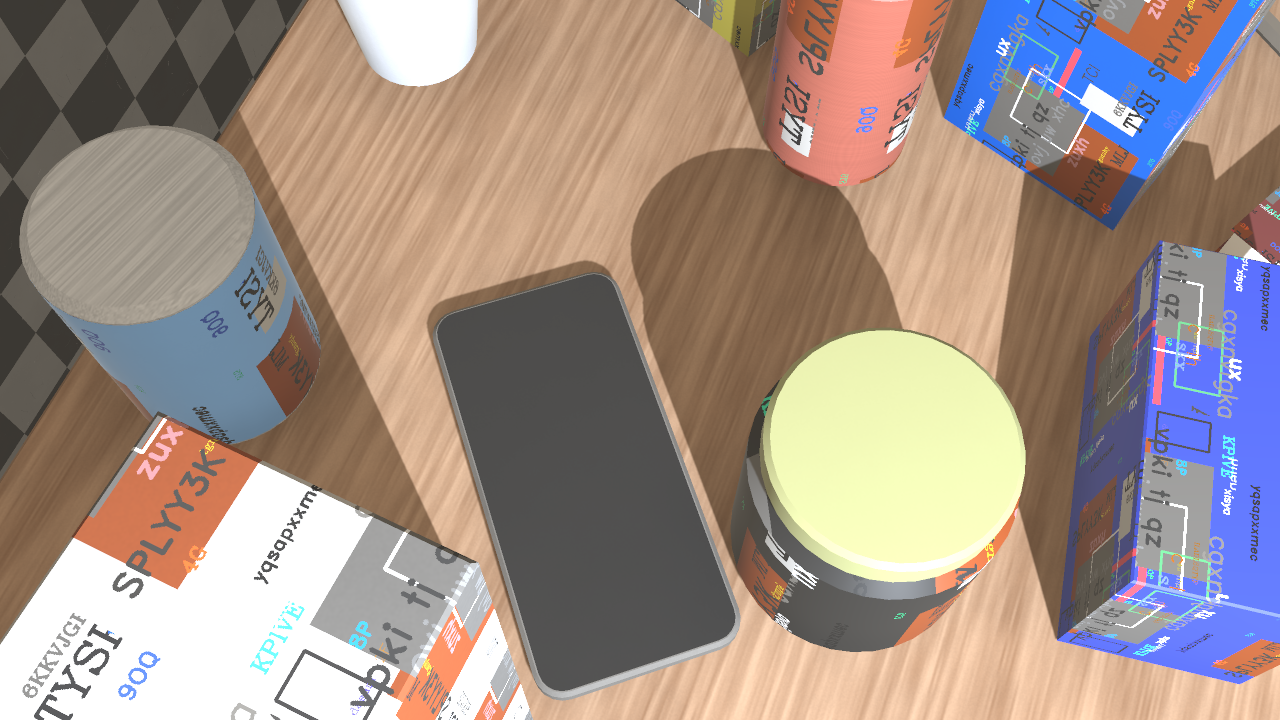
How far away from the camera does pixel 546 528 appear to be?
0.479 m

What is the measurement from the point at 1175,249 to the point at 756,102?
194 mm

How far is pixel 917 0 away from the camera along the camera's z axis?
0.446 m

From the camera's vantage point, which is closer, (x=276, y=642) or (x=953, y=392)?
(x=276, y=642)

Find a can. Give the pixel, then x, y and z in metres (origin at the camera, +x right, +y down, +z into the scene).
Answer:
[173, 280], at (-0.144, -0.025, 0.406)

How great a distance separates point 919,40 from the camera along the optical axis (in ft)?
1.538

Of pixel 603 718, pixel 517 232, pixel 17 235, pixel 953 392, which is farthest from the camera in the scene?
pixel 17 235

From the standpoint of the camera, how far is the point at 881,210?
21.60 inches

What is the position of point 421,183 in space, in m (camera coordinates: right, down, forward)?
(-0.092, -0.074, 0.552)

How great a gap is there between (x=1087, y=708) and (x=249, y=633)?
0.357 metres

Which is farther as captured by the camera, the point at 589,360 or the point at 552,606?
the point at 589,360

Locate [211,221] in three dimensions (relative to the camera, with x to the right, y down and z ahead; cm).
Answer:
(-13.6, -4.4, 41.5)

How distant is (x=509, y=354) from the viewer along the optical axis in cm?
50.9

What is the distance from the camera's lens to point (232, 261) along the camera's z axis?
413 millimetres

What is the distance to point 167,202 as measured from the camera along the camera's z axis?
0.418 meters

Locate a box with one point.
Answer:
(1181, 471)

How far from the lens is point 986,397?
407 mm

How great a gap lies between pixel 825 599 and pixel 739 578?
69mm

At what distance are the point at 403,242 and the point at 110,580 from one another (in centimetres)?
35.9
